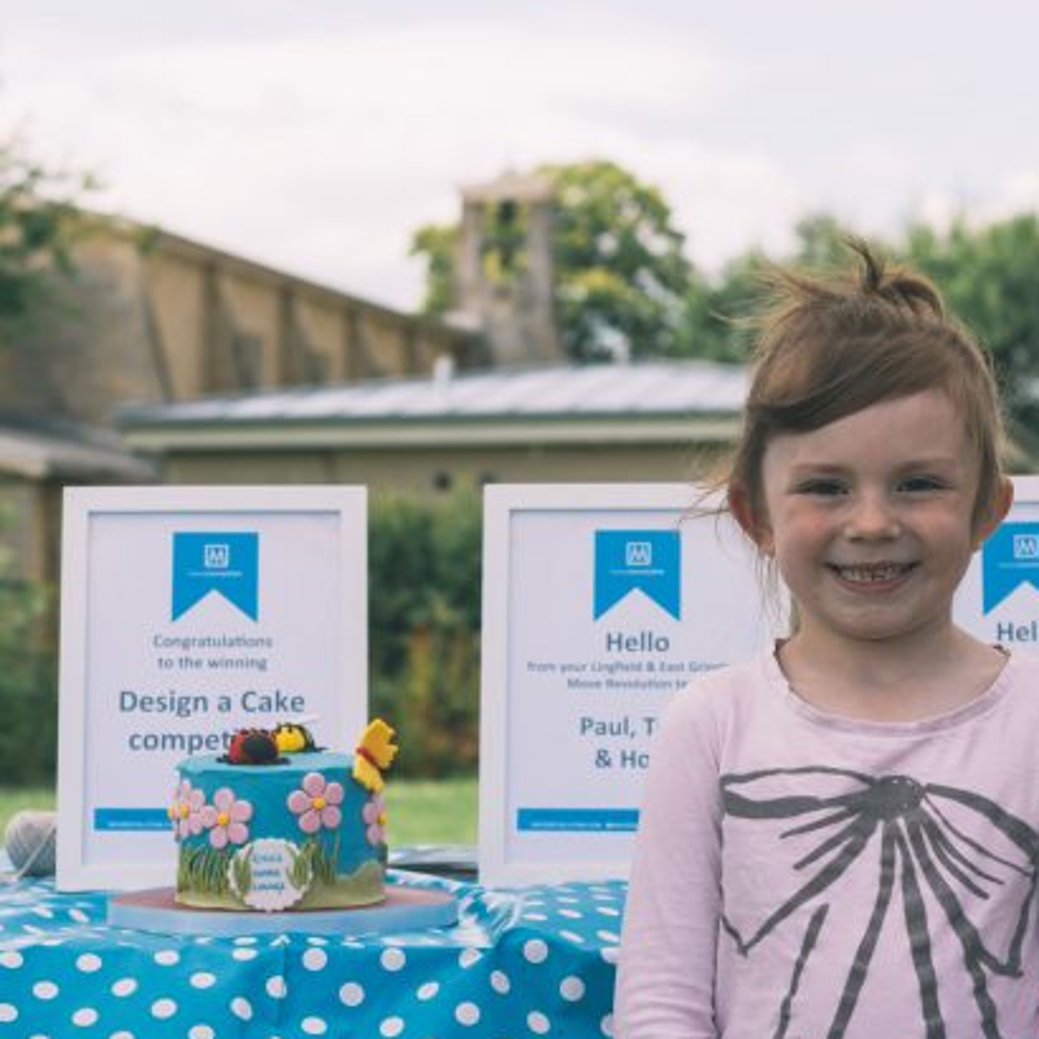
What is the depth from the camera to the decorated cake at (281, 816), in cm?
247.9
